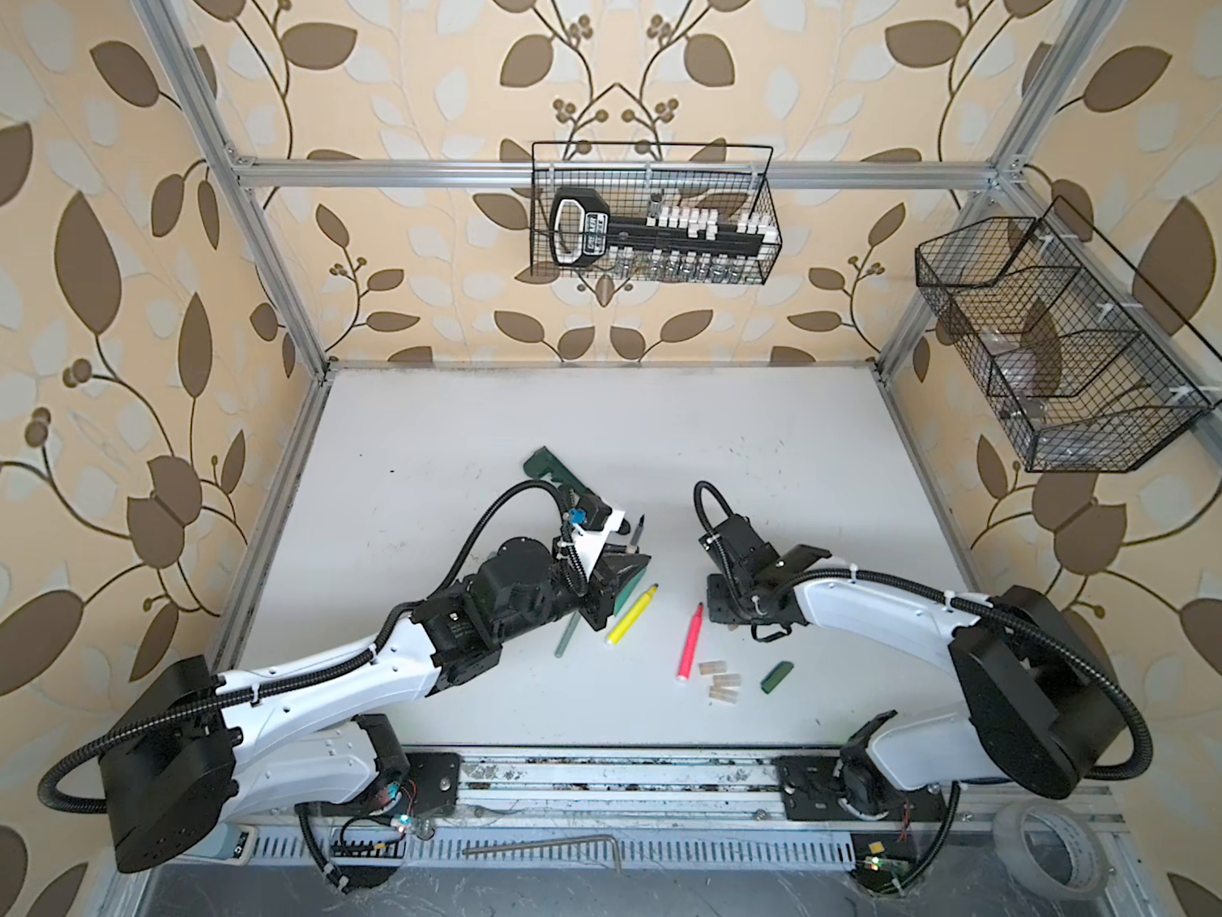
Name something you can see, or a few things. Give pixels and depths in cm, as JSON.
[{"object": "yellow highlighter pen", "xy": [635, 614], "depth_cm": 89.2}, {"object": "green pipe wrench", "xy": [541, 464], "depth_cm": 105.3}, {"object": "dark green highlighter cap", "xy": [775, 676], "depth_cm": 83.4}]
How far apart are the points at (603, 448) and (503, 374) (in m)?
0.28
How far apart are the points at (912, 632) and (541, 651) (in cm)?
51.4
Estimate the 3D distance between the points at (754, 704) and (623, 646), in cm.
19.2
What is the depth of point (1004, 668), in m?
0.44
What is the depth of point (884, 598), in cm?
54.6
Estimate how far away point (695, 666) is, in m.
0.85
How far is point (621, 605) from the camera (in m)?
0.91
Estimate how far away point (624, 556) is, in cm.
70.9
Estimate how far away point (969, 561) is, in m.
1.00
